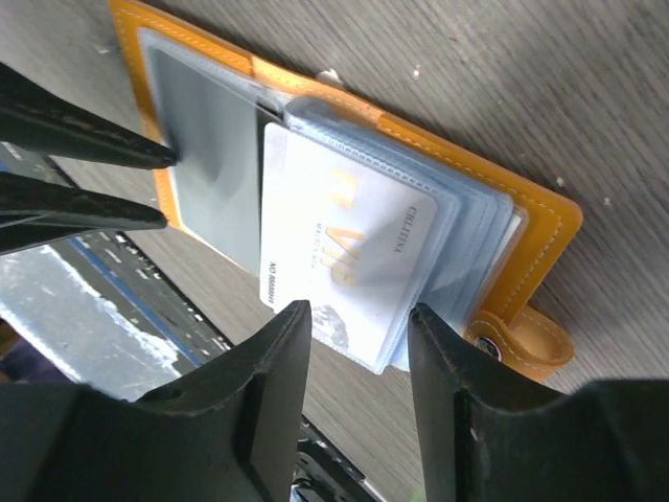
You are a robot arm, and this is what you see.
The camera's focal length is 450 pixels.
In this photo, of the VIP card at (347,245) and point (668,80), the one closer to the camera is point (668,80).
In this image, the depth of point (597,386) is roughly 0.033 metres.
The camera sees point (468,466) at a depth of 0.061 metres.
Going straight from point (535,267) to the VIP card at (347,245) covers 0.055 metres.
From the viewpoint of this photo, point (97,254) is 0.321 metres away.
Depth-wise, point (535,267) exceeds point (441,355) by 0.024 metres.
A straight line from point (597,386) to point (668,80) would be 0.080 metres long.
